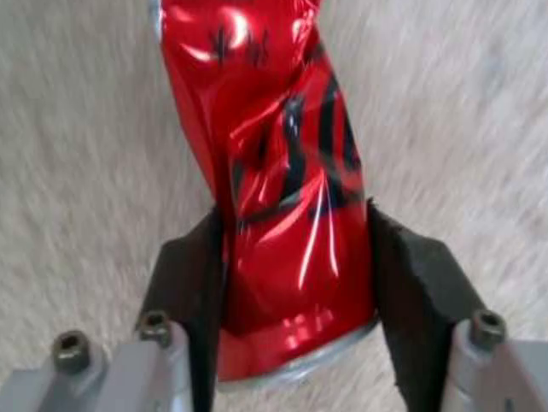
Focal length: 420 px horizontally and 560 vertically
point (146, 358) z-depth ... 7 cm
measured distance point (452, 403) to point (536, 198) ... 17 cm
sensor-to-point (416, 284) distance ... 10 cm
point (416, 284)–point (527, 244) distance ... 15 cm
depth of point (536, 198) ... 23 cm
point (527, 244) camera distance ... 22 cm
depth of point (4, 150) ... 14 cm
